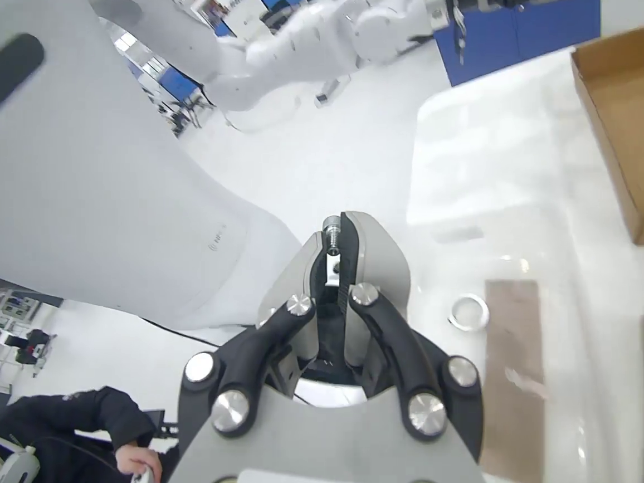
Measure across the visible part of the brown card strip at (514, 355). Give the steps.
Physical size ≈ 21.2 cm
Edges: (511, 479), (516, 281)
Apparent size = √((516 − 511)² + (479 − 281)²) = 198 px
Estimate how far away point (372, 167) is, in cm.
180.3
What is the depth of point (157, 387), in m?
1.82
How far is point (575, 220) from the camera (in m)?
0.34
